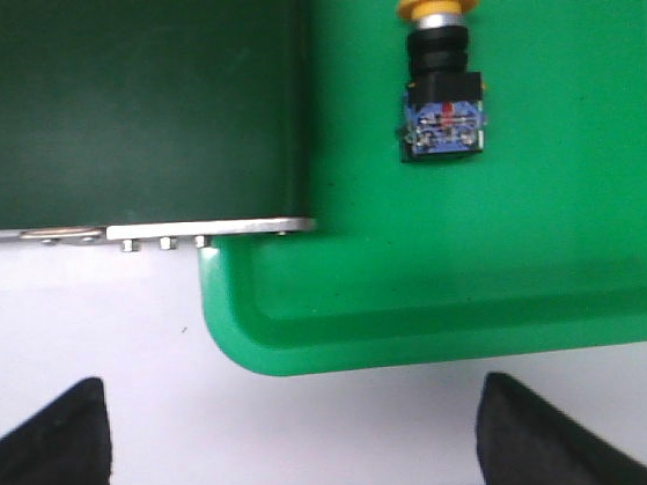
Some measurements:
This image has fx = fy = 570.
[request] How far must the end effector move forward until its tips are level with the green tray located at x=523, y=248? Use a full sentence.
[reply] To be level with the green tray located at x=523, y=248, the gripper must still advance 19 centimetres.
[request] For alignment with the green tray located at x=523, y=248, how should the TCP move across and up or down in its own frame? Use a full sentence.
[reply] The in-plane displacement from the gripper axis to the green tray located at x=523, y=248 amounts to 12 centimetres right and 3 centimetres down.
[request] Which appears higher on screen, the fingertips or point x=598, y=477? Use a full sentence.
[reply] In the photo, the fingertips appear higher than point x=598, y=477.
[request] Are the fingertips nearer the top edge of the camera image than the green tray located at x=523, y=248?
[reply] No.
